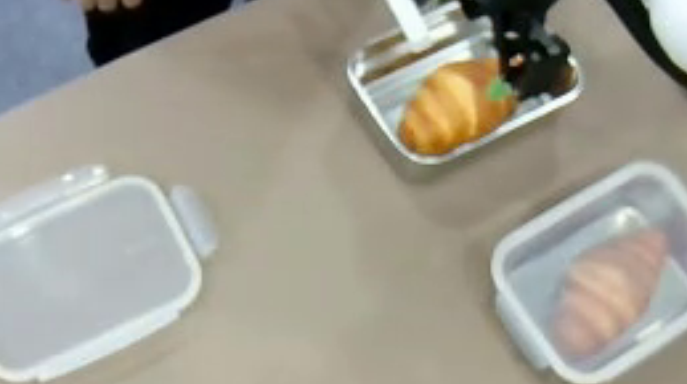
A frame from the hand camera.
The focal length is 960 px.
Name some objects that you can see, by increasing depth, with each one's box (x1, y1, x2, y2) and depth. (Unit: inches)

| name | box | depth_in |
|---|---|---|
| croissant | [552, 228, 668, 358] | 28.6 |
| croissant | [398, 58, 515, 156] | 30.5 |
| metal tray | [347, 3, 584, 172] | 32.6 |

